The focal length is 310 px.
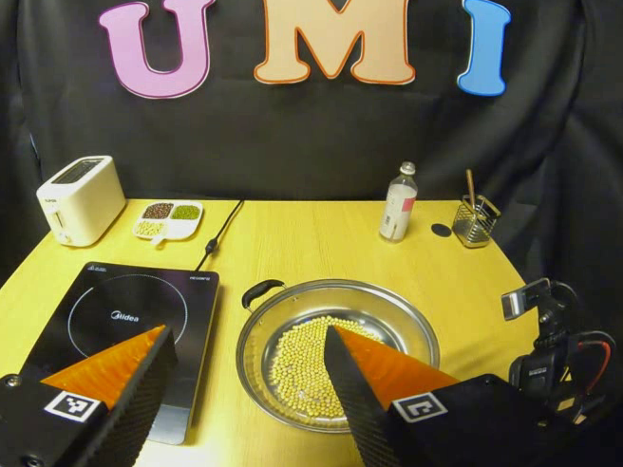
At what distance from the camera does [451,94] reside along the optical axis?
1.962 feet

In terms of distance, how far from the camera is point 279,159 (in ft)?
2.317

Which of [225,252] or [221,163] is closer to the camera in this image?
[225,252]

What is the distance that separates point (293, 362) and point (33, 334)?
1.526 feet

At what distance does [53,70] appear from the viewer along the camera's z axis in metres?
0.457

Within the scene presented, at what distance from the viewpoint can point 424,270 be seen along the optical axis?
60.3cm

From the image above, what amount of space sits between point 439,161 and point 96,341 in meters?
0.858

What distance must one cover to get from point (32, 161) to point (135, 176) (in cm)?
40.0

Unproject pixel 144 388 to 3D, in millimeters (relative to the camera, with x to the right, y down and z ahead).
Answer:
(-62, 75, 95)

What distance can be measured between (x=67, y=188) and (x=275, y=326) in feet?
1.743

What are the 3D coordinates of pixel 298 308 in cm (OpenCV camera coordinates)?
(-1.6, 13.1, 45.8)

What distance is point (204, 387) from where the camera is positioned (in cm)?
35.5

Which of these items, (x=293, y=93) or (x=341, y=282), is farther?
(x=293, y=93)

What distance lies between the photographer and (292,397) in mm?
341

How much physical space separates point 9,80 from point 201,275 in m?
0.874

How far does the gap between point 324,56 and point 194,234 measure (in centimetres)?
53.2

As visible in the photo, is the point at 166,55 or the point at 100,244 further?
the point at 100,244

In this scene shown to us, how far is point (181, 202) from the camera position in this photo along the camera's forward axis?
73.1 cm

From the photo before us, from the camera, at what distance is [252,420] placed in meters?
0.321

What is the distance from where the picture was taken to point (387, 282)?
1.881ft

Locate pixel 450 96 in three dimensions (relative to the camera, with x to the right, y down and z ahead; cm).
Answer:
(35.3, -35.0, 60.2)
